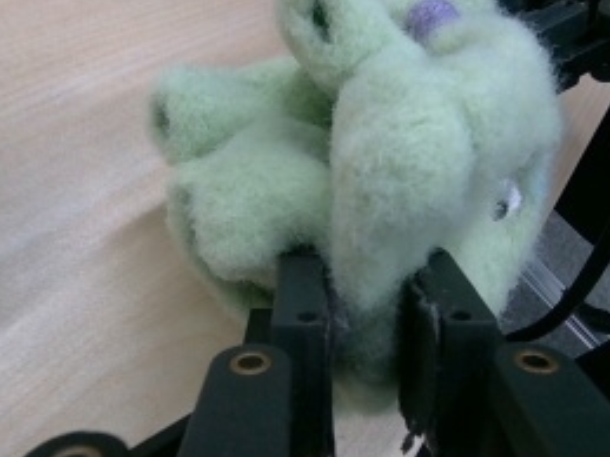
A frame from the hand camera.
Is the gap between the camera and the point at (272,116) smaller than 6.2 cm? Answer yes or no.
No.

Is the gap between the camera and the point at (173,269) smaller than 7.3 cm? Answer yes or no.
No.

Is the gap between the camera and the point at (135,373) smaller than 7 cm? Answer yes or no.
No.

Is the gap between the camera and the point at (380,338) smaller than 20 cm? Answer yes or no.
Yes.

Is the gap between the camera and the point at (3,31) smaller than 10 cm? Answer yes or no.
No.

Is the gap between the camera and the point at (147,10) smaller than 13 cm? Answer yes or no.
No.

